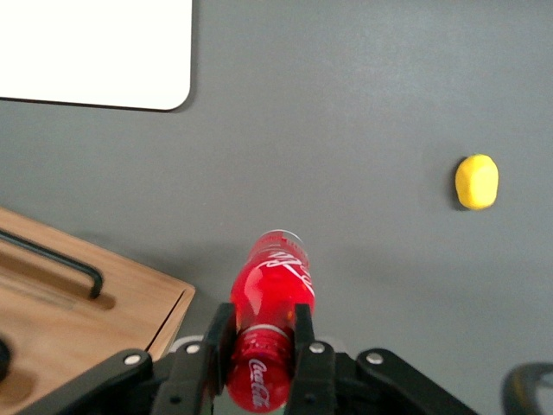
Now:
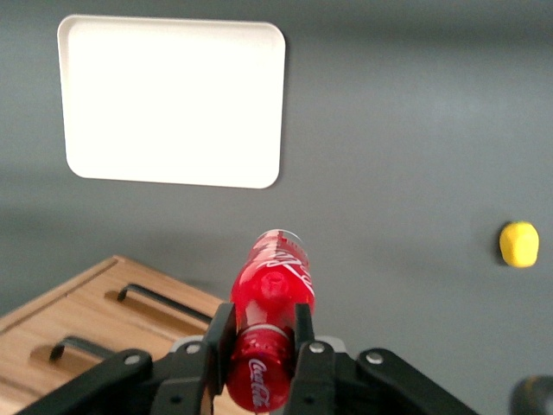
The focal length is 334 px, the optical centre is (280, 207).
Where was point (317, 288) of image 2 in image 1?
[243, 240]
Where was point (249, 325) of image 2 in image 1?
moved
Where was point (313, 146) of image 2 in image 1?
[233, 58]
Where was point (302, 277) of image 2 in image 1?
moved
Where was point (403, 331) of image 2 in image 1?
[347, 293]
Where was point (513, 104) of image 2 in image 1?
[468, 14]
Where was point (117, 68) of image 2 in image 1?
out of view
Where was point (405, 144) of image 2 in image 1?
[345, 59]
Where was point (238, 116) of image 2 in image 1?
[138, 15]
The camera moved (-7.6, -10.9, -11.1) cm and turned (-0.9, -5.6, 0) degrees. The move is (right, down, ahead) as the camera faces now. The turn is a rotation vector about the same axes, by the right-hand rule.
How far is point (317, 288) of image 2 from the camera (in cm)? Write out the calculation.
Match in image 1: (243, 240)
Lens distortion: small
Without the rotation = (243, 240) rotated by (0.9, 5.6, 0) degrees = (276, 235)
Disparity in y = 235 − 288 = -53 px
Pixels from centre = 235 − 207 = 28 px
Depth = (focal length × move down − pixels from centre × move ahead) ÷ disparity = (334 × (-10.9) − 28 × (-11.1)) ÷ (-53) = (-3640.6 − (-310.8)) ÷ (-53) = -3329.8 ÷ (-53) = 62.8 cm
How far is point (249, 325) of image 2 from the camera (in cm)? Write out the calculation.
Match in image 1: it moved, so can't triangulate
Depth by eye ≈ 15.2 cm
